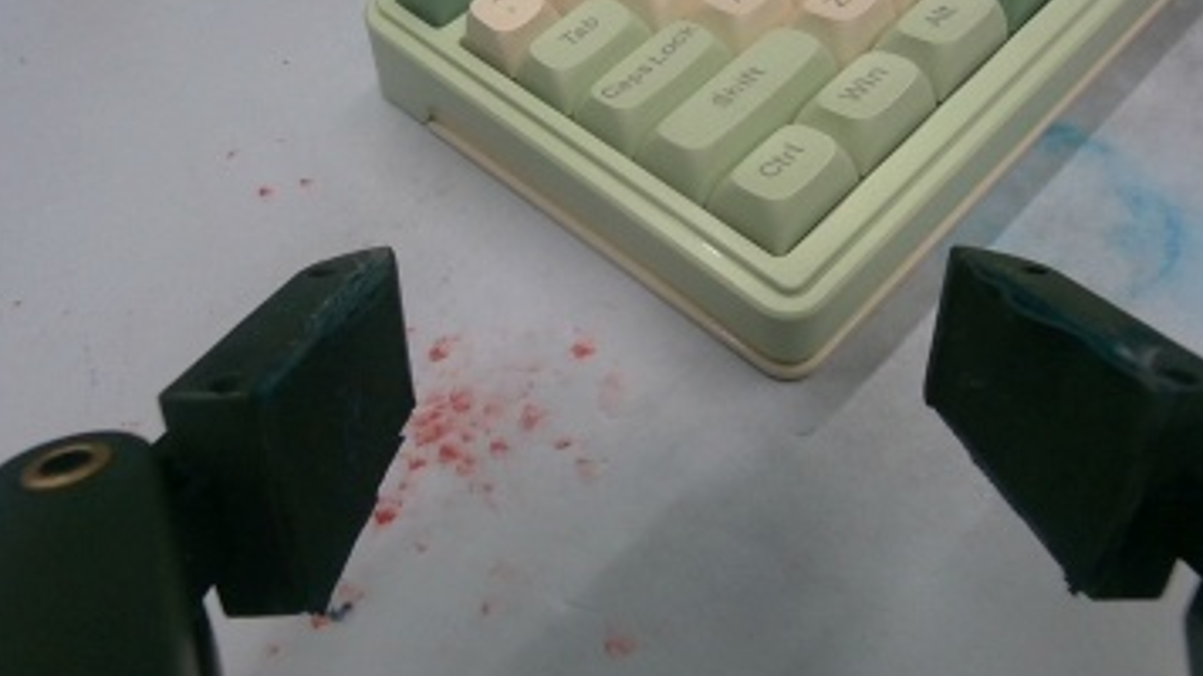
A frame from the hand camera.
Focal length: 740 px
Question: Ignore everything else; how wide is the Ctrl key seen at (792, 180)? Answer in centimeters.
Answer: 2.3 centimeters

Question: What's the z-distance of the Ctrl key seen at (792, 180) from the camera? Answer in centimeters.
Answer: 12.7 centimeters from the camera.

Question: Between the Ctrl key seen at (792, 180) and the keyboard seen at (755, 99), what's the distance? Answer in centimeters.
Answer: Roughly 2.1 centimeters in a straight line.

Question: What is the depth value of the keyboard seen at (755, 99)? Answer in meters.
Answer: Somewhere near 0.137 meters.

